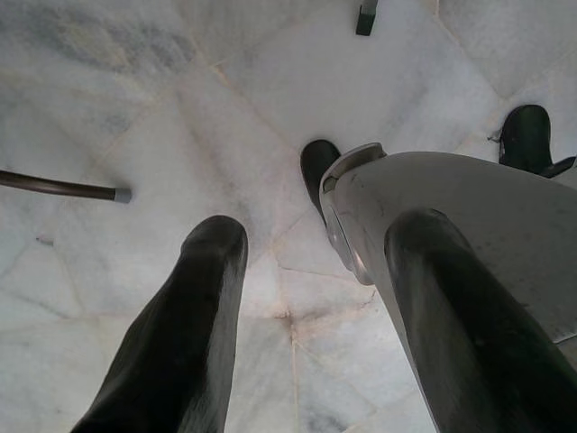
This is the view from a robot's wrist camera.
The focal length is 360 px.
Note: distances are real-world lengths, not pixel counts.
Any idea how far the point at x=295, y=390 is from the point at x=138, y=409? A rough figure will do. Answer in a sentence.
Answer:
The straight-line distance between the point at x=295, y=390 and the point at x=138, y=409 is 0.69 m.
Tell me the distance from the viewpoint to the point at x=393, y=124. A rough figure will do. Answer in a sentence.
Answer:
The distance between the lens and the point at x=393, y=124 is 0.57 m.
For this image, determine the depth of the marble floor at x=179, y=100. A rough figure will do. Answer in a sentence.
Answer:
The marble floor at x=179, y=100 lies at roughly 0.56 m from the camera.
